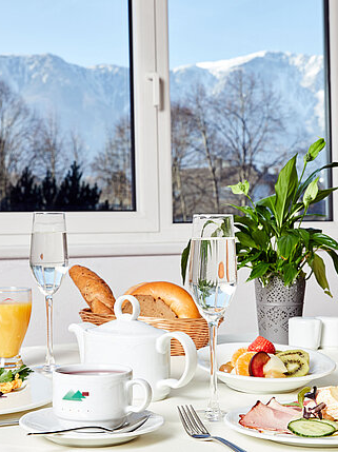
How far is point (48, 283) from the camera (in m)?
1.277
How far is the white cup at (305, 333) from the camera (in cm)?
148.0
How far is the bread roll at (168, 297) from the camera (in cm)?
151.9
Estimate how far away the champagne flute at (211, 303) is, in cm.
91.7
